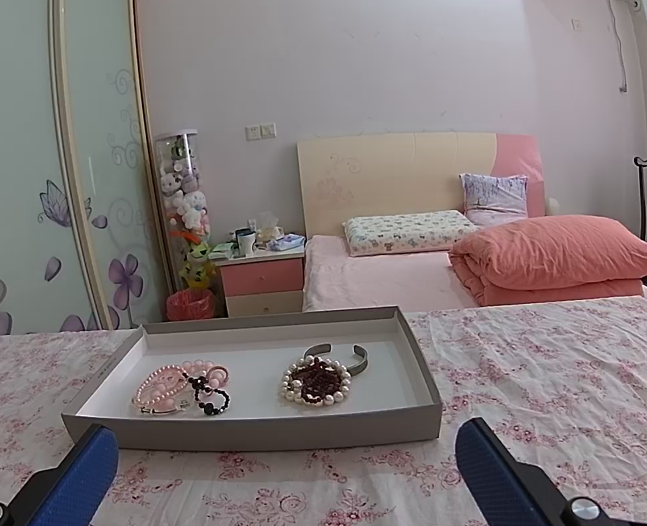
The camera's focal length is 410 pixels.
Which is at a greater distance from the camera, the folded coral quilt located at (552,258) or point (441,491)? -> The folded coral quilt located at (552,258)
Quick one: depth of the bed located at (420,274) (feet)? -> Approximately 5.3 feet
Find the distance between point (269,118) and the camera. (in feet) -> Approximately 7.4 feet
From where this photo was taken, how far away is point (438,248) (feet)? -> Approximately 6.2 feet
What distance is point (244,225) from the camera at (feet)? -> Approximately 7.9 feet
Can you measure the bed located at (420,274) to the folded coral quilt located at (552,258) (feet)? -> Approximately 1.9 feet
